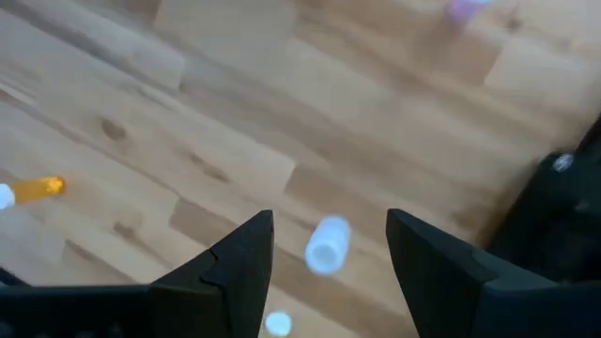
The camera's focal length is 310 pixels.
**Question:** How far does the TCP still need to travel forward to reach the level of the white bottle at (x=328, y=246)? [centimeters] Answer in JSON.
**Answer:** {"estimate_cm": 10.4}

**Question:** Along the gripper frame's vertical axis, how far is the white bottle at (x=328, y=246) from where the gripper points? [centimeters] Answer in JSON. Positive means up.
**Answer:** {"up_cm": -8.2}

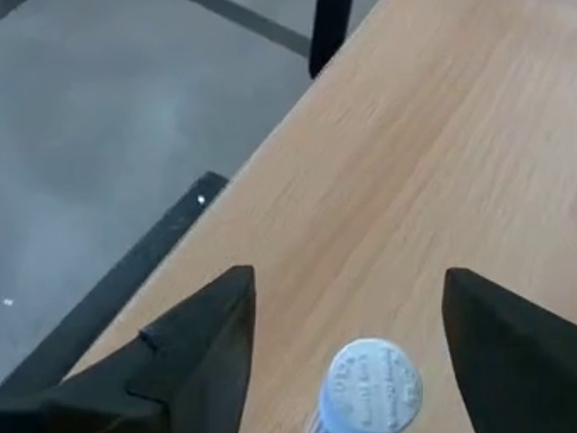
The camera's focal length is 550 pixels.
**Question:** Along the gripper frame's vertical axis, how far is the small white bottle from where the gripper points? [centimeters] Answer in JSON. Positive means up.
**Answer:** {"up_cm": -1.4}

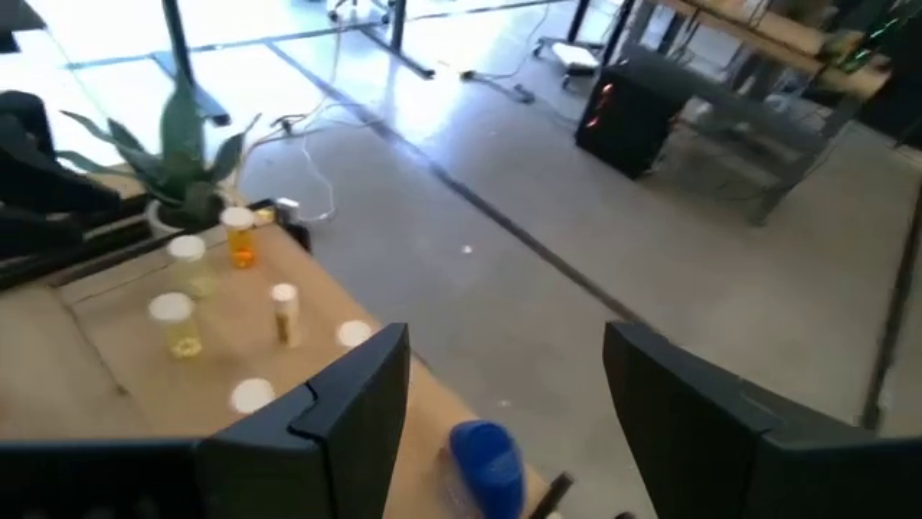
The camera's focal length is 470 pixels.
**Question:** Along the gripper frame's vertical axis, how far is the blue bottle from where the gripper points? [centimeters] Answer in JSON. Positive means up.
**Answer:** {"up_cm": -16.8}

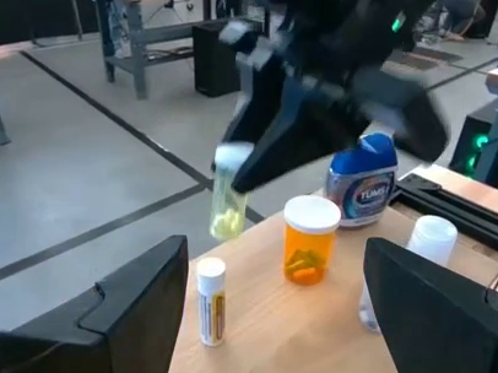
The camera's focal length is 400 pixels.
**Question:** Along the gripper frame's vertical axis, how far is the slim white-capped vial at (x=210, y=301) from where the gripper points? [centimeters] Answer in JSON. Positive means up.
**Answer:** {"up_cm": -10.5}

